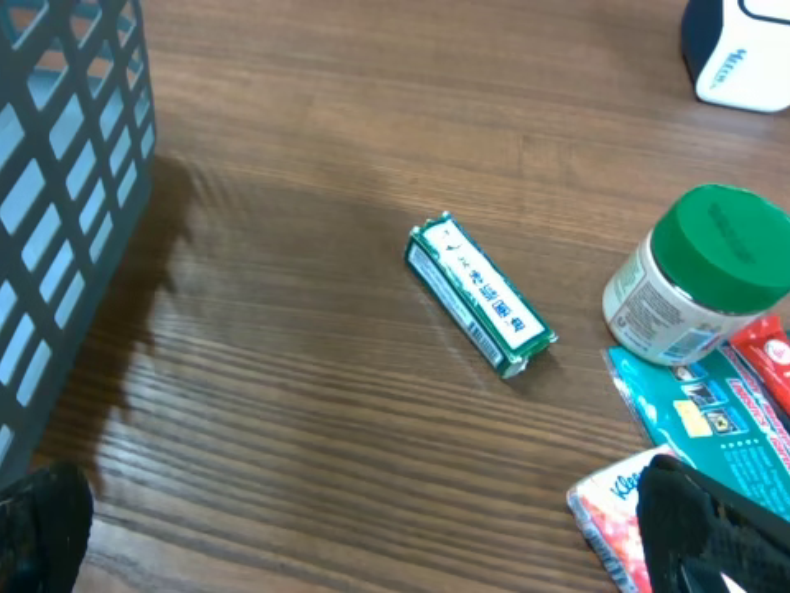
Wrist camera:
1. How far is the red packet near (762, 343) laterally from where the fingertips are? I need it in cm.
right 22.7 cm
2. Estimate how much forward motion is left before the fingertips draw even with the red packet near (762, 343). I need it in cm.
roughly 19.1 cm
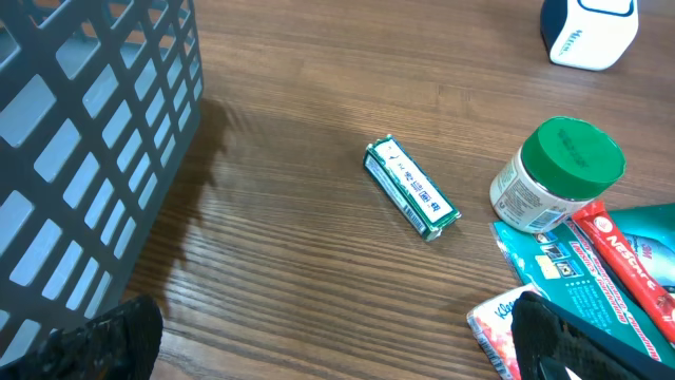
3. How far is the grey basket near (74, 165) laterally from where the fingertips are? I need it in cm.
left 11.7 cm
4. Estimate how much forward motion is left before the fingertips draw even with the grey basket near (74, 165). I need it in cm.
roughly 7.0 cm
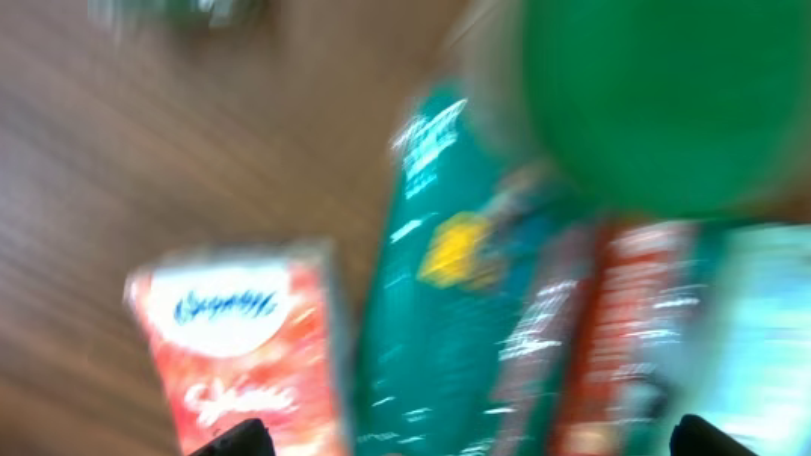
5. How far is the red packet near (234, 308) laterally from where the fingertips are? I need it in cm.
left 6.9 cm
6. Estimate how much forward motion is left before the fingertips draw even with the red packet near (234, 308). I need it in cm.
roughly 5.2 cm
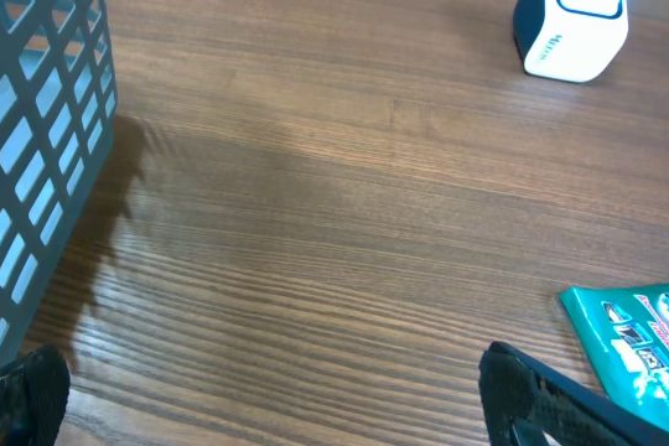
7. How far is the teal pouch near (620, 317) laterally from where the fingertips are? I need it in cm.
right 24.2 cm
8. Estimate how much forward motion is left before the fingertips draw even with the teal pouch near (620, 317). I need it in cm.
roughly 15.2 cm
